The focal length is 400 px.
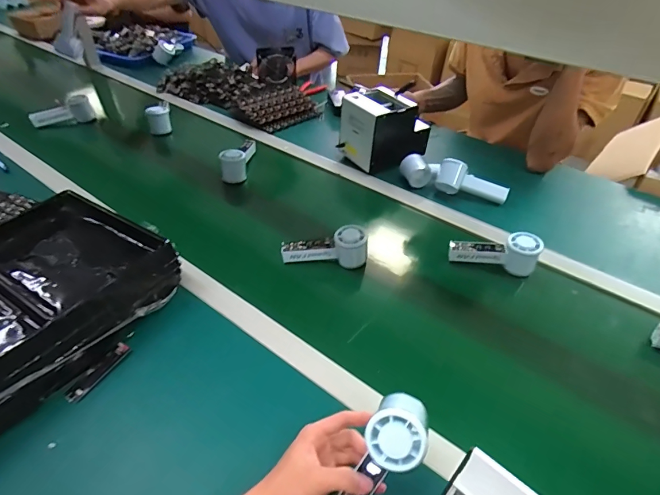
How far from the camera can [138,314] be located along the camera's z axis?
60.3 centimetres

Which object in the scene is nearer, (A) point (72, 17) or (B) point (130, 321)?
(B) point (130, 321)

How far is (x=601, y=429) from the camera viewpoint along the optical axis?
30.50 inches

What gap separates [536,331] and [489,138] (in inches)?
24.03

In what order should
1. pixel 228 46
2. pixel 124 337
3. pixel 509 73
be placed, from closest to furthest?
pixel 124 337
pixel 509 73
pixel 228 46

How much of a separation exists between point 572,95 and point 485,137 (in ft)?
1.046

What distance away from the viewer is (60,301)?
553mm

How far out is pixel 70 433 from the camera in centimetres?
49.8

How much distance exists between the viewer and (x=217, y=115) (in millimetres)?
1071

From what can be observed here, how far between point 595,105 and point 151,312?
0.977 metres

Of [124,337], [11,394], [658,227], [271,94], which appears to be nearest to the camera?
[11,394]

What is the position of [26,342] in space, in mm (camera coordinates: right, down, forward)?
(-366, 115, 484)

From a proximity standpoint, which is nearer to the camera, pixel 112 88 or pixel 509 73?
pixel 509 73

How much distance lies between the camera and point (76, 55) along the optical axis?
120.9cm

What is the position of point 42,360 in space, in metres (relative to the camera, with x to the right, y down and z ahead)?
(-0.359, 0.142, 0.502)

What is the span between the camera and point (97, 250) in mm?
615

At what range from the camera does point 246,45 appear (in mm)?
1381

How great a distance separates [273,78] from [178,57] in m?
0.448

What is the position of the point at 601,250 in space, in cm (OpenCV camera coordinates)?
(55.2, 0.6, 81.4)

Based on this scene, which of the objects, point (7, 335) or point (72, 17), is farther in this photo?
point (72, 17)

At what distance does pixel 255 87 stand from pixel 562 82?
79.5 centimetres

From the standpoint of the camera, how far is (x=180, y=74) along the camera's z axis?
4.114 ft

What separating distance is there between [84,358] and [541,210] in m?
0.883
